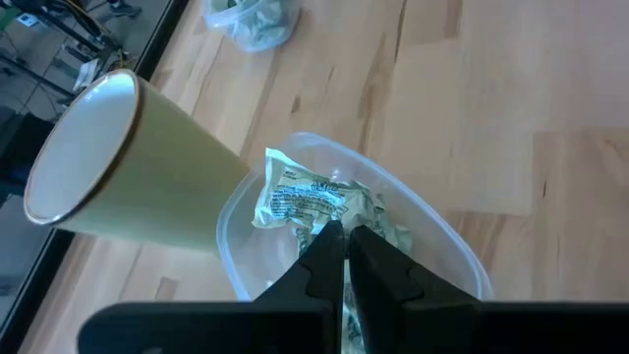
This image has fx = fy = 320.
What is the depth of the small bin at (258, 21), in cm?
30.1
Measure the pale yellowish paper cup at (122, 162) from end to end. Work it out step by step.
Actual span ≈ 11.3 cm
Endpoints: (50, 133), (223, 204)
Apparent span = √((223 - 50)² + (204 - 133)²) = 187 px
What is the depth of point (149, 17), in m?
3.005
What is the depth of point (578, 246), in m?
0.144
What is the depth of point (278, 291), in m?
0.061
